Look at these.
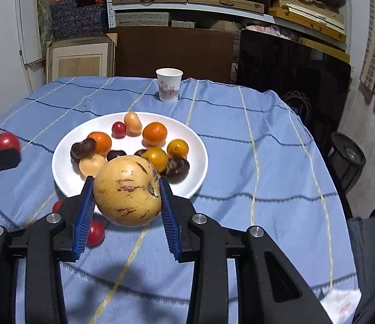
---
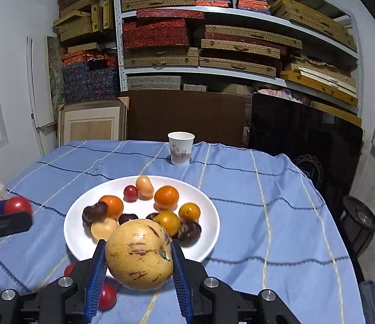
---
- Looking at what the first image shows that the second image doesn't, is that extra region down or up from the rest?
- Down.
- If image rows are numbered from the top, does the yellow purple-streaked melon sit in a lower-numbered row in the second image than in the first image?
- No.
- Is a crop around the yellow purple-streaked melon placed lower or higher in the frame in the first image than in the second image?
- Higher.
